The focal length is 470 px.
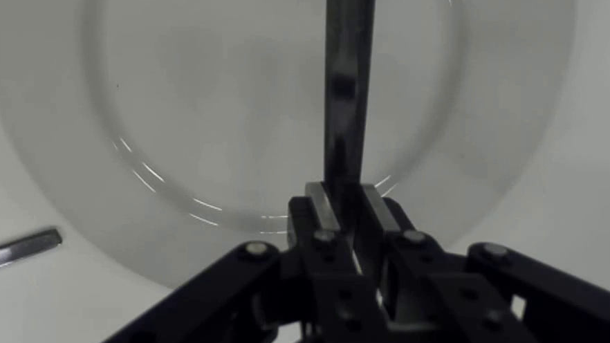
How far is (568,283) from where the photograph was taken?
0.380 feet

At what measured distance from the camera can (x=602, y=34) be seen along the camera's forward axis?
9.60 inches

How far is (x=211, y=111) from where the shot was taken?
0.23 meters

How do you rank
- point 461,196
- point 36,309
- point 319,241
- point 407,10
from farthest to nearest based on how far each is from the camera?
point 36,309 → point 461,196 → point 407,10 → point 319,241

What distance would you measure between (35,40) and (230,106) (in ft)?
0.31

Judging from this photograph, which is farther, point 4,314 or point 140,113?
point 4,314

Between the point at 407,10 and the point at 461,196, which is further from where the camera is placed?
the point at 461,196

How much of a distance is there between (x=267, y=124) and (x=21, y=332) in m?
0.20

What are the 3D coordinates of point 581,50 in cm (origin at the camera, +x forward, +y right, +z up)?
(24.5, 13.2, 5.9)

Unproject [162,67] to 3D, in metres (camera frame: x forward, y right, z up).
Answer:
(0.220, -0.069, 0.050)

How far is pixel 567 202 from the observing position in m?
0.28

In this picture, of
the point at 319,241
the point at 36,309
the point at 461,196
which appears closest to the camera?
the point at 319,241

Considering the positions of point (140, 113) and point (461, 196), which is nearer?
point (140, 113)

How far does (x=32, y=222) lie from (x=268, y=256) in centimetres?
19.3

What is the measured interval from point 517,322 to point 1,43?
0.22 m

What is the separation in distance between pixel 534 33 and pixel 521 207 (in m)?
0.10

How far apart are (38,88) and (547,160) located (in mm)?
258

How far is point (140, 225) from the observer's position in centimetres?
23.6

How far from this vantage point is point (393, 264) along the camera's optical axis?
128 mm

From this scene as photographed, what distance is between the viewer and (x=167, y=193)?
0.24 m

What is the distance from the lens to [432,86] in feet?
0.77

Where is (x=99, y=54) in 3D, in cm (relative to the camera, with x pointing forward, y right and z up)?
(21.4, -9.8, 5.6)

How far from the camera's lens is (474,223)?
0.824 feet
